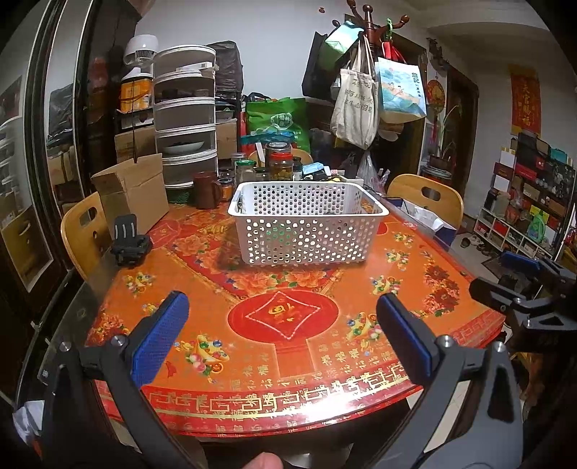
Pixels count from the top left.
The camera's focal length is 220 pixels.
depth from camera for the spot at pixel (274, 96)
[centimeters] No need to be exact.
about 140 centimeters
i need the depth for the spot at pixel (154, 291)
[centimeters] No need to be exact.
about 36 centimeters
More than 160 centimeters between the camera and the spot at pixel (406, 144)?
no
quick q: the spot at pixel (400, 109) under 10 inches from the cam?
no
